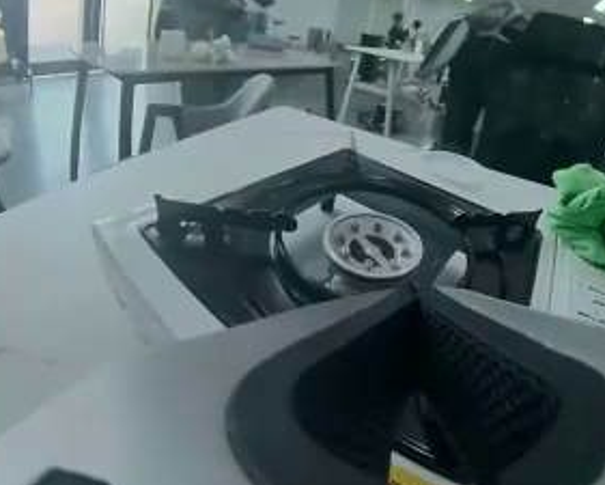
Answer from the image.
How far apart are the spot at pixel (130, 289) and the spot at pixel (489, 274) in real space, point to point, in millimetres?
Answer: About 218 millimetres.
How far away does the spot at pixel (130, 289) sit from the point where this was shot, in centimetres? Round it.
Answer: 19 centimetres, roughly.
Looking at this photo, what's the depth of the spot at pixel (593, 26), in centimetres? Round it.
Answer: It's about 58 centimetres away.
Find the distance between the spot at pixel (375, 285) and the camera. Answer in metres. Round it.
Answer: Depth: 0.20 metres.
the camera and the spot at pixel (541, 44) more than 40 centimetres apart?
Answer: yes
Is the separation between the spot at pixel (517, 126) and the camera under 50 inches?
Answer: yes
